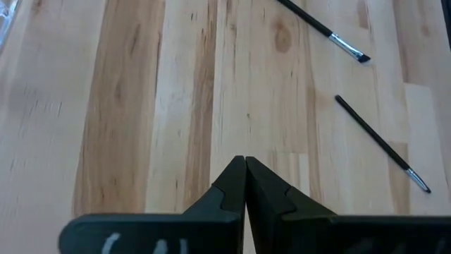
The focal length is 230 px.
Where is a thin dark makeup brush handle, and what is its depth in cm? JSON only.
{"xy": [397, 158], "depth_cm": 22.7}
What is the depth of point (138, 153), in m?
0.158
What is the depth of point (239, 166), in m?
0.093
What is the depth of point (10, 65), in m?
0.145
